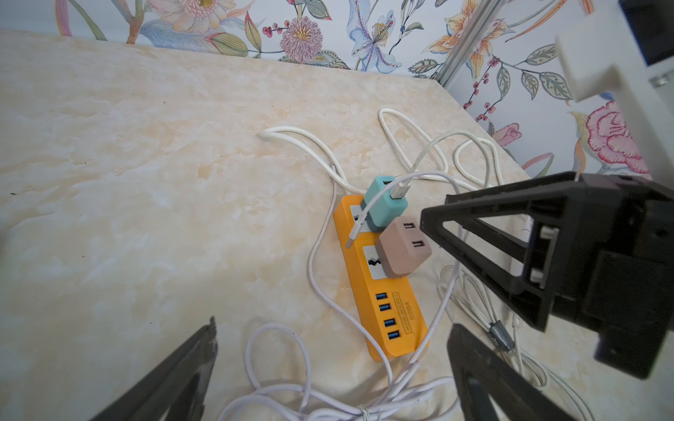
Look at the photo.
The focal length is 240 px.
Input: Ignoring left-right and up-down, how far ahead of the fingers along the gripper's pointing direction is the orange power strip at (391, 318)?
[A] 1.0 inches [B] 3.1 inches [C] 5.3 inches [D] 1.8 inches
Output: B
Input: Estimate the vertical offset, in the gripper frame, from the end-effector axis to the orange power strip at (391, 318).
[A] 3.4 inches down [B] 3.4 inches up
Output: A
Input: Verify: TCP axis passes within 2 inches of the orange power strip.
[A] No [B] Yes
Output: A
